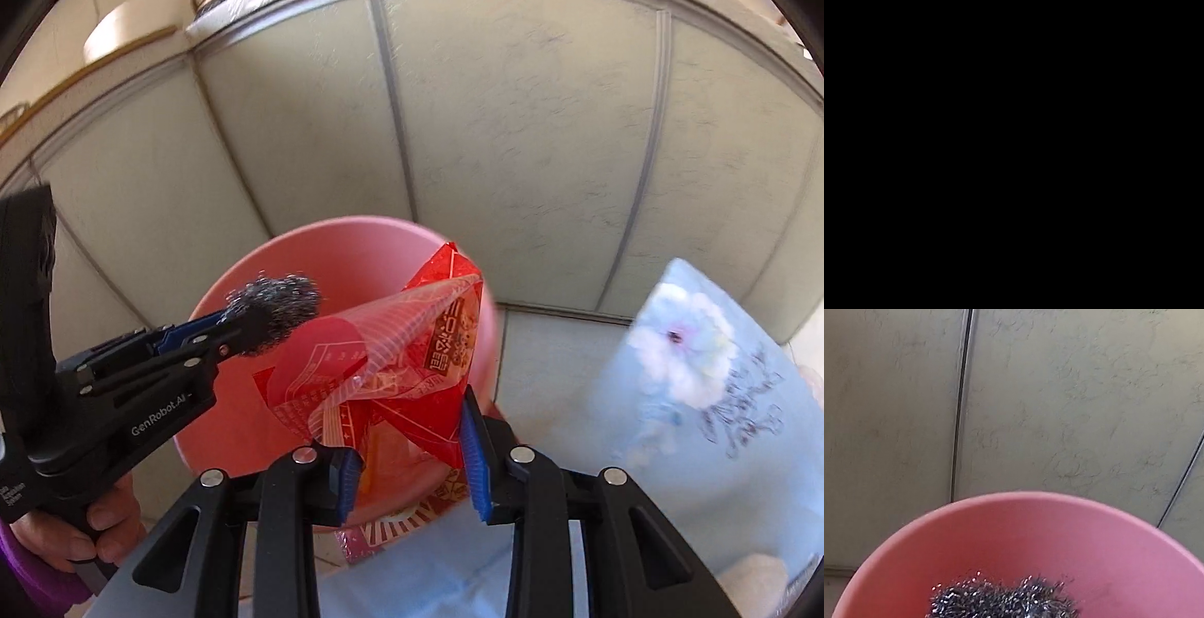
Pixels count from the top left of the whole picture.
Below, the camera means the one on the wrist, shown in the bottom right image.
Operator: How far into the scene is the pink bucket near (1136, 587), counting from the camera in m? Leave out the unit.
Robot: 0.217
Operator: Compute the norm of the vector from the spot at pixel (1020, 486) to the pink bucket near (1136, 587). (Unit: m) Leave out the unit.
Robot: 0.360
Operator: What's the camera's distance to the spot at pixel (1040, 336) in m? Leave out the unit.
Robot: 0.437
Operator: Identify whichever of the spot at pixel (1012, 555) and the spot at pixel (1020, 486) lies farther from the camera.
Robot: spot at pixel (1020, 486)
